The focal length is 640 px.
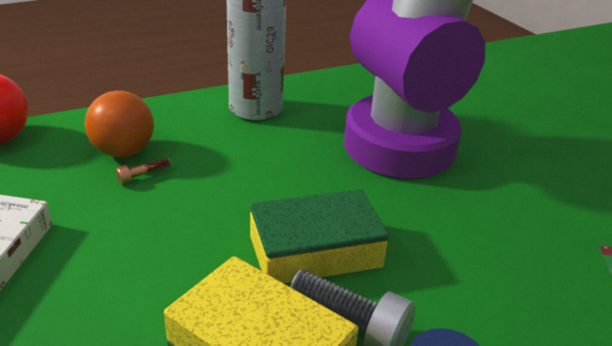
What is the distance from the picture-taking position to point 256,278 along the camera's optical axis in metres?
0.393

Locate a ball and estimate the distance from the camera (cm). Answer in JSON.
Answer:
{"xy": [119, 124], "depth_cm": 51.7}

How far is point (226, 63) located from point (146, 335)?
2570mm

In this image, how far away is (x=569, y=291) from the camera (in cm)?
44.4

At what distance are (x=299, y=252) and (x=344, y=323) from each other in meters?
0.070

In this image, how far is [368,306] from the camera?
1.267 ft

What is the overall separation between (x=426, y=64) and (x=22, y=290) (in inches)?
12.94

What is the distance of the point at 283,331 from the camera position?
35.9 cm

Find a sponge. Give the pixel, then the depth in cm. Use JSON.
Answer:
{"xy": [317, 235], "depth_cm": 43.1}

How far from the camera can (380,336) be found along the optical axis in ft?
1.204

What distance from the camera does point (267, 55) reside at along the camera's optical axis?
0.574m

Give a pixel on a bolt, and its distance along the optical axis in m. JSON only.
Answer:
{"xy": [139, 170], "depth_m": 0.521}

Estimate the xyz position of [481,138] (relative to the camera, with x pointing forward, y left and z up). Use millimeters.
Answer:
(611, -168, 34)

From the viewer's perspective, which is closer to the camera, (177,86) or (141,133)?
(141,133)

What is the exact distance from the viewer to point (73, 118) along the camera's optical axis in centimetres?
60.3

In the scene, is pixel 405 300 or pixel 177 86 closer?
pixel 405 300

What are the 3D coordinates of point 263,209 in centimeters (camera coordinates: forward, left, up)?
(45.2, 3.0, -2.6)

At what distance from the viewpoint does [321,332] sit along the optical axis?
360 millimetres

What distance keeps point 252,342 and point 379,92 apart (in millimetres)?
263

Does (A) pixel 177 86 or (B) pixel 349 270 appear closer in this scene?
(B) pixel 349 270
